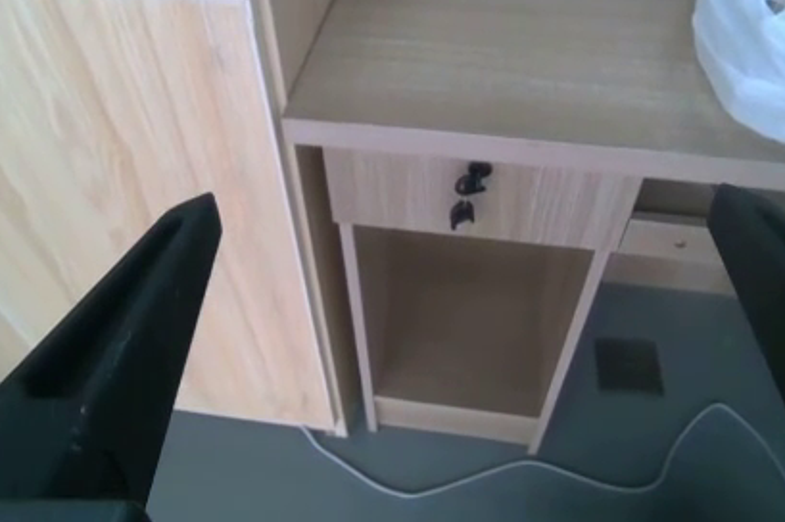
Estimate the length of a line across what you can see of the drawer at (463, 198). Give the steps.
Physical span: about 25.6 cm
Opposite edges: (329, 186), (616, 212)
Apparent span = sqrt((616 - 329)^2 + (212 - 186)^2) = 288 px
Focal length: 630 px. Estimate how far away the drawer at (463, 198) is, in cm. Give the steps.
Depth = focal length * physical span / apparent span = 630 * 25.6 / 288 = 56.0 cm
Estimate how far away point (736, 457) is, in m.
0.966
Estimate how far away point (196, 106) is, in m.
0.508
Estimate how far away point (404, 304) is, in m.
0.999
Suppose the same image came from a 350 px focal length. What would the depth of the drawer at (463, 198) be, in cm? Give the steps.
Depth = focal length * physical span / apparent span = 350 * 25.6 / 288 = 31.1 cm
